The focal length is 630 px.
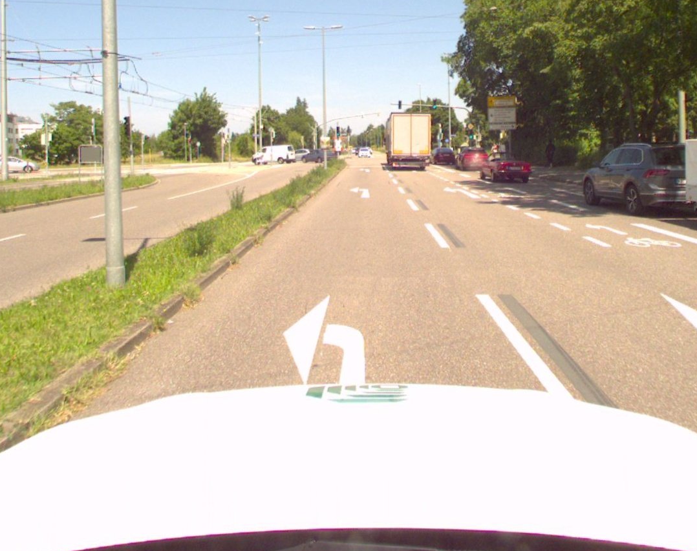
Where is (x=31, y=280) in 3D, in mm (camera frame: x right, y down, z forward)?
(-3814, 39, 7721)

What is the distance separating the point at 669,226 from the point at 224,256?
860cm

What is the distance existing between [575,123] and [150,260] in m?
38.4

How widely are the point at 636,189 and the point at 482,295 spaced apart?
30.3 feet

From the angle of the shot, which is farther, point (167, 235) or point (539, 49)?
point (539, 49)

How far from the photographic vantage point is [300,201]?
1716cm

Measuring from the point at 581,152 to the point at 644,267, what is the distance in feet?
112

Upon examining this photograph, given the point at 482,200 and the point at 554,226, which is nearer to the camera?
the point at 554,226

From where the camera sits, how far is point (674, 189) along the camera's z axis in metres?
13.1

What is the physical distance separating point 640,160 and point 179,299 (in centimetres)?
1148

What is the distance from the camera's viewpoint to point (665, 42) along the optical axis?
82.6ft

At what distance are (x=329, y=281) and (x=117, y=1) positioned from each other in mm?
3822

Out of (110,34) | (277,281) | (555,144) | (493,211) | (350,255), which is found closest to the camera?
(110,34)

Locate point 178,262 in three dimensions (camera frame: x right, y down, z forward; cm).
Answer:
(-213, -18, 801)

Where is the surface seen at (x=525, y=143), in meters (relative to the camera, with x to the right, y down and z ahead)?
(13.95, -10.12, 48.13)

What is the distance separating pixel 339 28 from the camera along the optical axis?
36.1m

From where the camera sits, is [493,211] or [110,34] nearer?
[110,34]

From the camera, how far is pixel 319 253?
917cm

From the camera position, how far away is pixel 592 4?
27288mm

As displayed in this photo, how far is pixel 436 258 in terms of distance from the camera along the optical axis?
8.82 m

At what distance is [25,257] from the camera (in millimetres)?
9651

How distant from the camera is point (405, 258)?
28.8 feet

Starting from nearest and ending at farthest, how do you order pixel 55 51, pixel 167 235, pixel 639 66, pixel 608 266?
1. pixel 608 266
2. pixel 167 235
3. pixel 639 66
4. pixel 55 51
